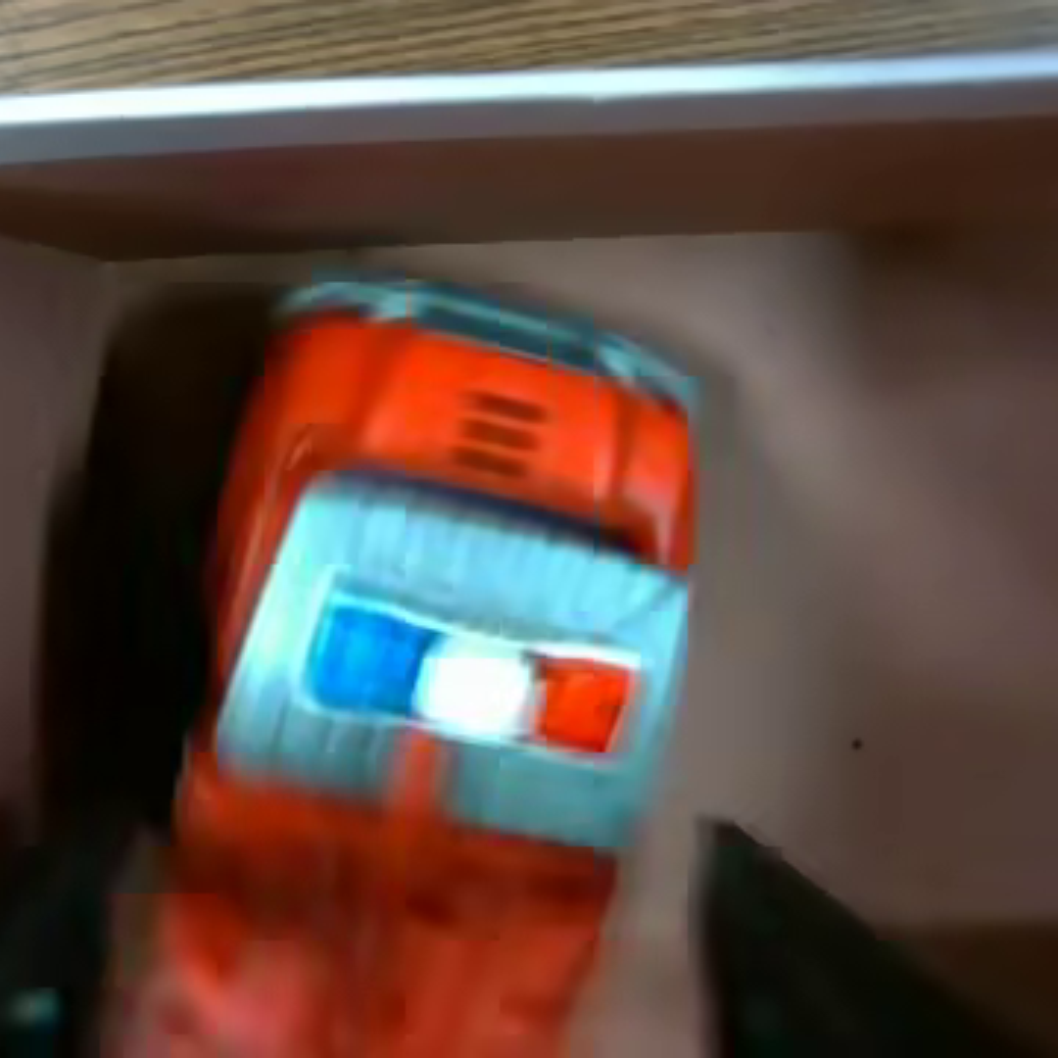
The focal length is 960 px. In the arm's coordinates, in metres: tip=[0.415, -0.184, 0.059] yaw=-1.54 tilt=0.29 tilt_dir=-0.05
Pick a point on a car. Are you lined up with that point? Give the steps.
Car: pixel (451, 589)
Going straight down, the gripper lands at: (399, 869)
Error right in the image ≈ 0.004 m
Error up in the image ≈ 0.029 m
Image right, in the arm's axes = (cos(yaw), sin(yaw)) = (cos(-1.54), sin(-1.54)) = (0.031, -1.000)
Image up, in the arm's axes = (-sin(yaw), cos(yaw)) = (1.000, 0.031)
Move = error right * image right + error up * image up = 0.004 * (0.031, -1.000) + 0.029 * (1.000, 0.031) = (0.029, -0.003) m
Goal = tip + move = (0.415, -0.184) + (0.029, -0.003) = (0.444, -0.187) m
Distance to move = sqrt(0.029^2 + (-0.003)^2) = 0.029 m
Lined up (within 0.02 m)? 0.029 >= 0.02, so no
